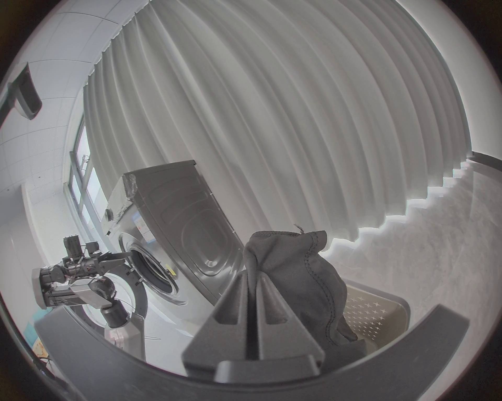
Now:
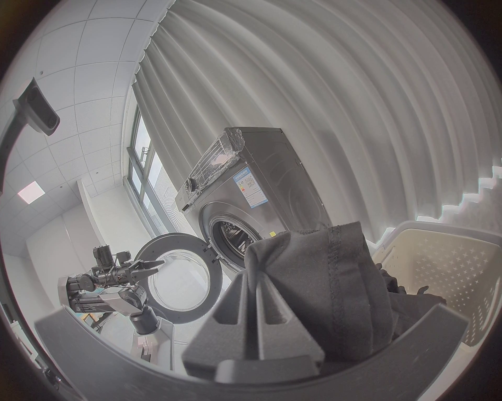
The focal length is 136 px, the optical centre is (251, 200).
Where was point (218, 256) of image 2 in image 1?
[141, 279]
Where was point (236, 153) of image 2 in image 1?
[128, 198]
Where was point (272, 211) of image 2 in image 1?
[161, 248]
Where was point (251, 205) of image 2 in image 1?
[147, 241]
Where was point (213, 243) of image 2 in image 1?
[135, 267]
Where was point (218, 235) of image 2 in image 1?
[138, 260]
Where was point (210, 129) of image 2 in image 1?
[140, 152]
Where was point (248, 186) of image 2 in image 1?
[141, 225]
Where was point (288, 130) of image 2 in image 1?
[201, 162]
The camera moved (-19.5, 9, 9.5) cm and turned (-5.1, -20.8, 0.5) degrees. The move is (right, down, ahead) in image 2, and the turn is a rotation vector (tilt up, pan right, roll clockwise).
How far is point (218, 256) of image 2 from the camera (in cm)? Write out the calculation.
In image 1: (141, 279)
Lens distortion: too large to triangulate
Estimated depth: about 70.4 cm
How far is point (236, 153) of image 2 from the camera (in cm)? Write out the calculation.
In image 1: (128, 198)
Lens distortion: too large to triangulate
Estimated depth: about 34.6 cm
